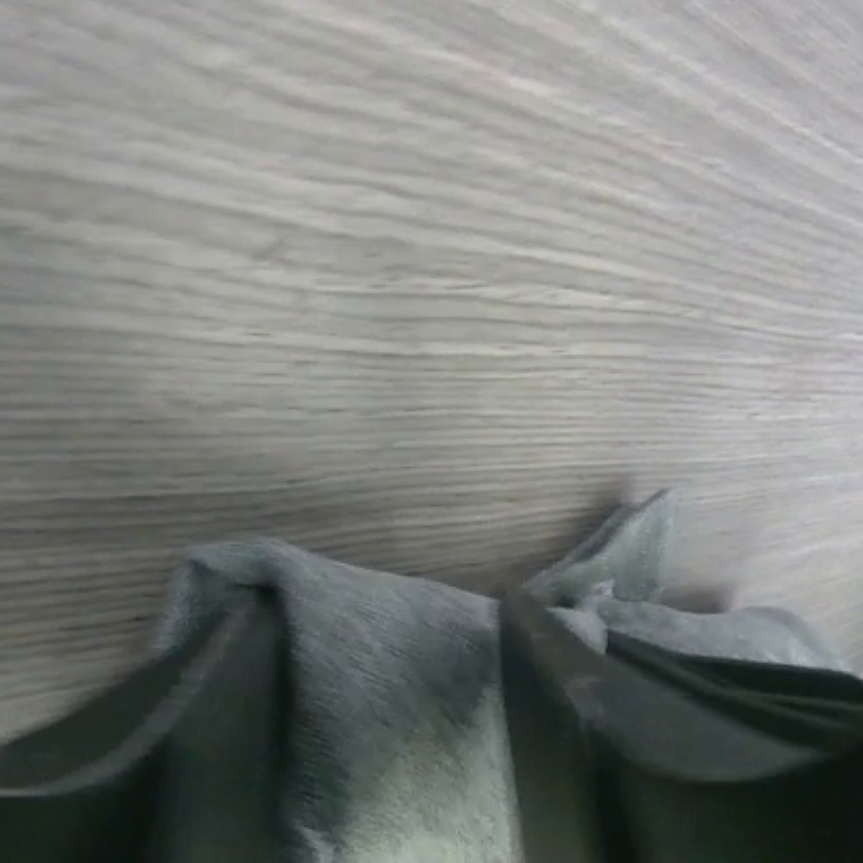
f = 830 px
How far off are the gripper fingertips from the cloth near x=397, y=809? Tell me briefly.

Measured at the fingertips, my distance to the cloth near x=397, y=809 is 0.037 metres.

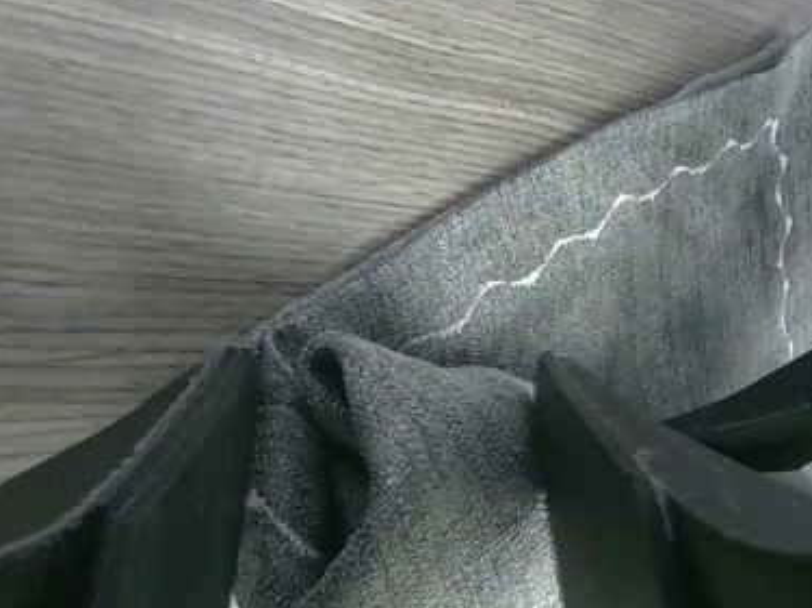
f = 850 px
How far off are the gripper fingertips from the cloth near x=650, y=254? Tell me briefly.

Measured at the fingertips, my distance to the cloth near x=650, y=254 is 0.098 metres.

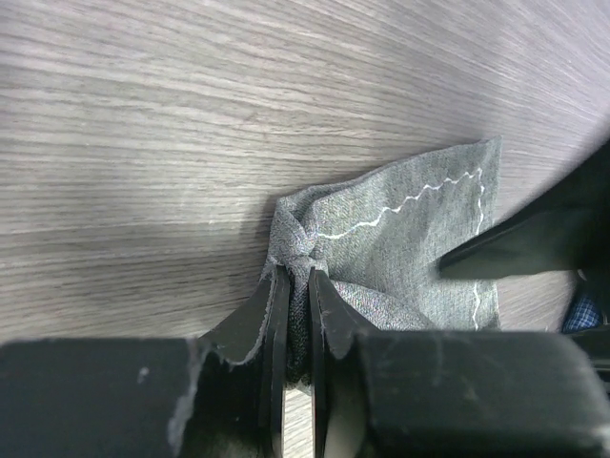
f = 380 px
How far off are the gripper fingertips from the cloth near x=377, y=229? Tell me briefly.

Measured at the fingertips, my distance to the cloth near x=377, y=229 is 0.070 metres.

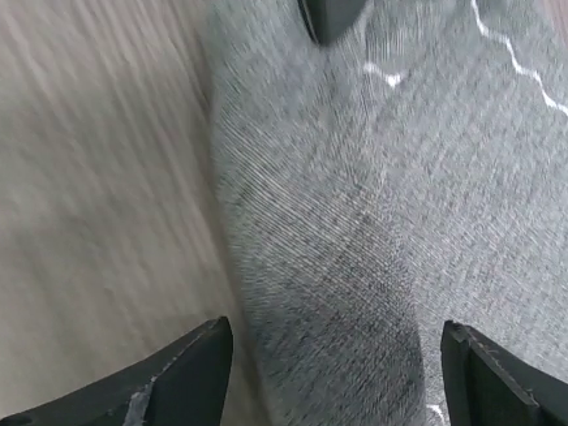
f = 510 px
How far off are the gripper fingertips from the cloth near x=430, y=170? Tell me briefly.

Measured at the fingertips, my distance to the cloth near x=430, y=170 is 0.083 metres.

